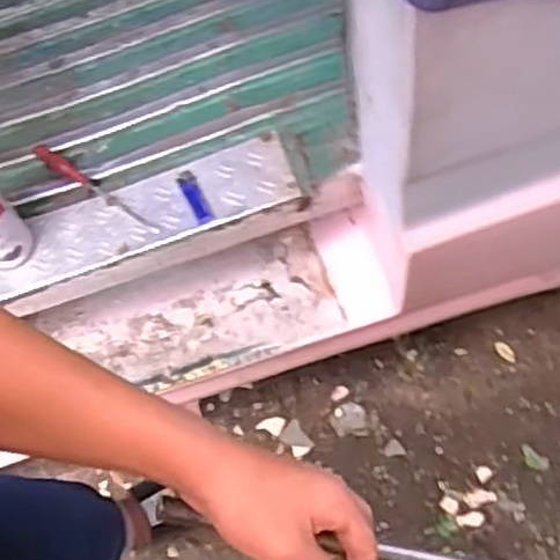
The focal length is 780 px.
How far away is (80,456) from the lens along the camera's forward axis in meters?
0.45

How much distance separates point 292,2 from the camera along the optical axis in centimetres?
107.8

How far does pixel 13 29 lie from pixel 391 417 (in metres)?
0.88

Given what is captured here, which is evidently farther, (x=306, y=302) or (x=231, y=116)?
(x=306, y=302)

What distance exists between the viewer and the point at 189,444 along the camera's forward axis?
45.6cm

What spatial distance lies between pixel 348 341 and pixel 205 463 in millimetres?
713

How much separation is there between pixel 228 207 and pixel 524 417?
0.67 metres

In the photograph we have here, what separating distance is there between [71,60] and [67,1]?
12.2 cm

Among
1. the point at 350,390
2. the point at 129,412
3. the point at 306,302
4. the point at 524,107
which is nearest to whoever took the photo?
the point at 129,412

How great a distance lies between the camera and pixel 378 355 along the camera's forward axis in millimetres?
1408

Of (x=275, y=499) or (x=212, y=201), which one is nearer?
(x=275, y=499)

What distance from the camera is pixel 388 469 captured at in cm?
133.4

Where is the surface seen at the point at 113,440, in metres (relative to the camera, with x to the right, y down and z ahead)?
(-0.095, 0.090, 0.448)

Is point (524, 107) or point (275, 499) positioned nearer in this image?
point (275, 499)

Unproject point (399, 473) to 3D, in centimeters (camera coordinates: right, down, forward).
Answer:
(18.8, 30.8, 133.0)

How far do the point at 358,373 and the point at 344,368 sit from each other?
0.02 meters

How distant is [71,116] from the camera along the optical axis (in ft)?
3.47

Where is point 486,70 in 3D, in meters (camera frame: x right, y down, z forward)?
(0.162, -0.168, 0.625)

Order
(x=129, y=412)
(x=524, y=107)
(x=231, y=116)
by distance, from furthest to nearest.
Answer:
(x=231, y=116) → (x=524, y=107) → (x=129, y=412)

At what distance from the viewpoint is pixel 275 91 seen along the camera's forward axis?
1037 millimetres

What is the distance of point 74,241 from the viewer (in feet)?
3.20

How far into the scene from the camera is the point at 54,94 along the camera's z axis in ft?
3.50

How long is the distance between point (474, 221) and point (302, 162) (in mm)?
219
